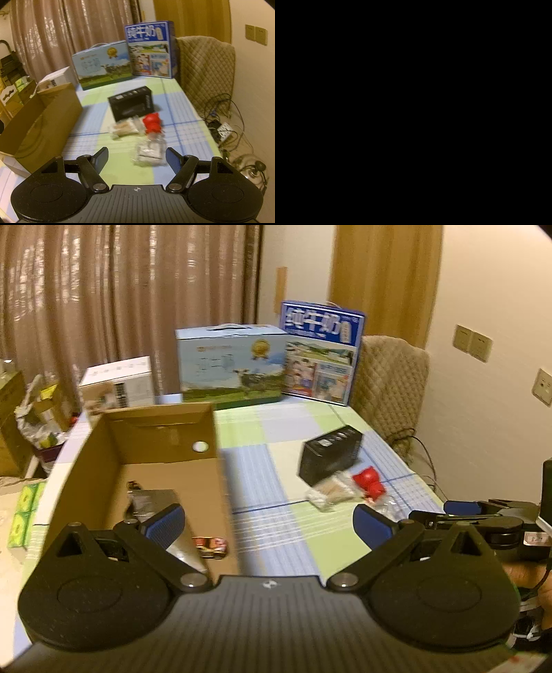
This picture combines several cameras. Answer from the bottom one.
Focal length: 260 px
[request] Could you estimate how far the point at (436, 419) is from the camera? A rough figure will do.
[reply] about 91 centimetres
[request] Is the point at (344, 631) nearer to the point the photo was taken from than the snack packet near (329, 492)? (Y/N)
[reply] Y
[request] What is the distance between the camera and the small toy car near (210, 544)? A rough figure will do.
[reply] about 33 centimetres
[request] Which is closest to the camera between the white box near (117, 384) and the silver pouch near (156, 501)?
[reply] the silver pouch
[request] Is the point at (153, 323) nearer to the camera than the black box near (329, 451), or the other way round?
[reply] the black box near (329, 451)
